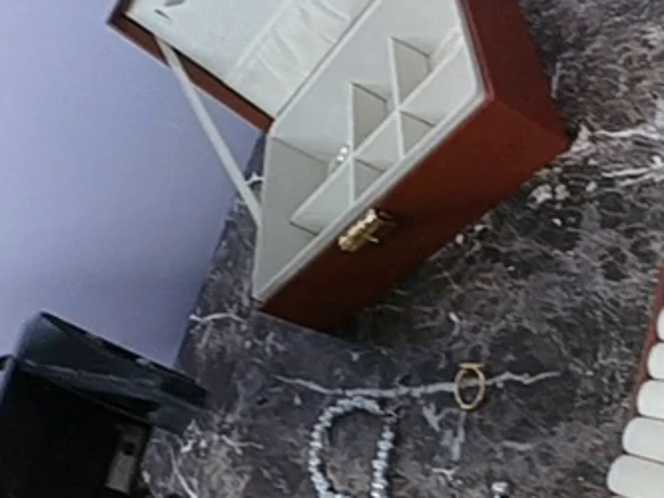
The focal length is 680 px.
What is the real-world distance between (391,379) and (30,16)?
1.993ft

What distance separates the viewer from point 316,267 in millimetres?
424

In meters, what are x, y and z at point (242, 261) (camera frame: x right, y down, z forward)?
(-0.091, 0.013, 0.688)

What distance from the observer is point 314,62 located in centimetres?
52.9

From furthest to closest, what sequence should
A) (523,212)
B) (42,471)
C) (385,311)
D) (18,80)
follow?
(18,80), (385,311), (523,212), (42,471)

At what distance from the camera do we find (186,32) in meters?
0.533

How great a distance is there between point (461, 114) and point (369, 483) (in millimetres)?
213

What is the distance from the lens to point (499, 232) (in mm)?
367

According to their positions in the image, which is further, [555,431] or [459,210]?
[459,210]

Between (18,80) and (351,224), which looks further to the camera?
(18,80)

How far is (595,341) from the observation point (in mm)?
285

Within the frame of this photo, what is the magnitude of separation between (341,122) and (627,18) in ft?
0.877

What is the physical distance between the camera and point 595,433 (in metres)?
0.266

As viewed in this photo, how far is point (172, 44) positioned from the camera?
0.543m

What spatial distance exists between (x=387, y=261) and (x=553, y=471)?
0.178 meters

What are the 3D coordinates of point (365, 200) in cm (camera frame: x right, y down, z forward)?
(1.9, -2.7, 38.0)

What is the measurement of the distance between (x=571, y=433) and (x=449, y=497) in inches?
3.07

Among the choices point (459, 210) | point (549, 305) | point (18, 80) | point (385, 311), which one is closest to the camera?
point (549, 305)

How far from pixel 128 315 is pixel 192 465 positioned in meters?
0.242

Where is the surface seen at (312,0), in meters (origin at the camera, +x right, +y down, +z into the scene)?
(-0.014, -0.185, 0.488)

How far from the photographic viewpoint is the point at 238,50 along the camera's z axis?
0.536 m

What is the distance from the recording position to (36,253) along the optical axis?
28.94 inches
